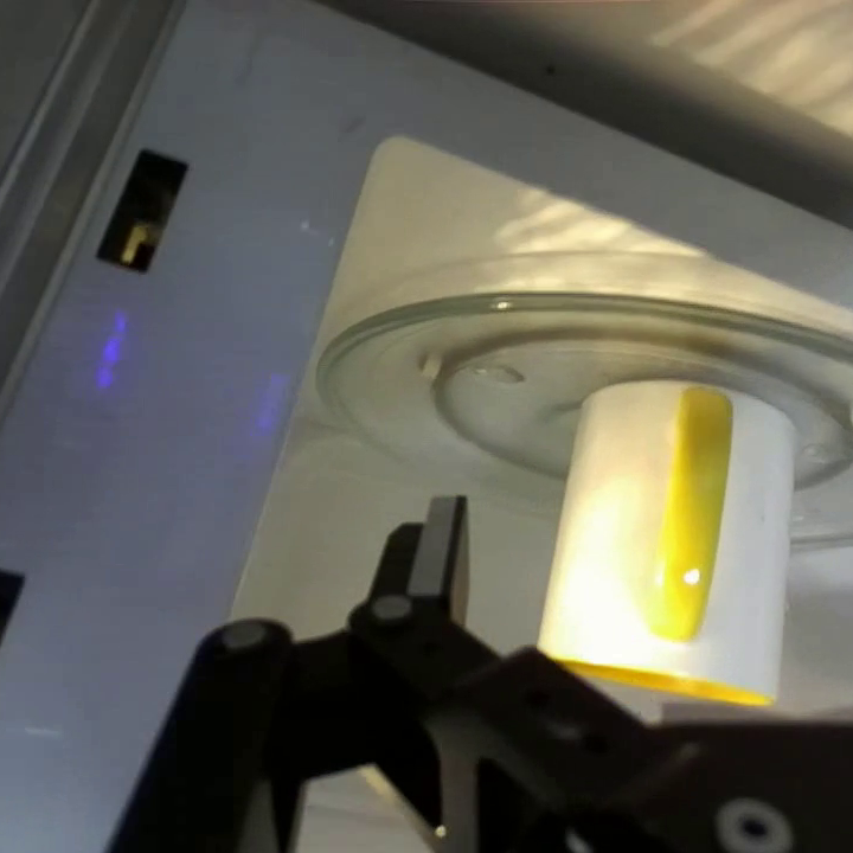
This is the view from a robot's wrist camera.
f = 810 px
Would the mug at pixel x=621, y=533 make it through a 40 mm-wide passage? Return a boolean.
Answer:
false
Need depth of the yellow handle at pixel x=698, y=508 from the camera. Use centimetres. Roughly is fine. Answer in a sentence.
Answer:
The yellow handle at pixel x=698, y=508 sits 26 cm from the camera.
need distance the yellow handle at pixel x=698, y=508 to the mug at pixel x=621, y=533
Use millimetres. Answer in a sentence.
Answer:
Going straight from the yellow handle at pixel x=698, y=508 to the mug at pixel x=621, y=533 covers 26 mm.
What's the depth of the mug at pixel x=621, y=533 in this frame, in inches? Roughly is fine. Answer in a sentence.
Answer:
The camera sees the mug at pixel x=621, y=533 at a depth of 10 in.
